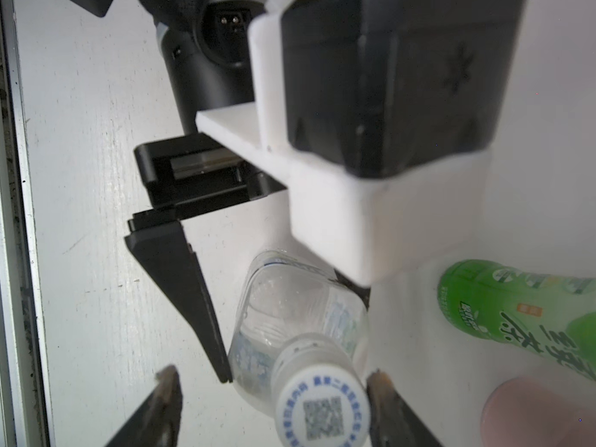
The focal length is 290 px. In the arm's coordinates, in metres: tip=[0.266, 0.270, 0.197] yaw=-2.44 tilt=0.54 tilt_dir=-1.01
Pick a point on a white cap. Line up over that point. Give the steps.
White cap: at (321, 403)
Where the gripper would land: (270, 389)
Offset right in the image ≈ 0.013 m
Offset up in the image ≈ 0.000 m
Image right, in the arm's axes = (cos(yaw), sin(yaw)) = (cos(-2.44), sin(-2.44)) = (-0.764, -0.645)
Image up, in the arm's axes = (-sin(yaw), cos(yaw)) = (0.645, -0.764)
Move = offset right × image right + offset up × image up = 0.013 × (-0.764, -0.645) + 0.000 × (0.645, -0.764) = (-0.010, -0.008) m
Target = tip + move = (0.266, 0.270) + (-0.010, -0.008) = (0.256, 0.262) m
Length of the move = √((-0.010)² + (-0.008)²) = 0.013 m
Lined up to begin with (within 0.02 m)? 0.013 < 0.02, so yes
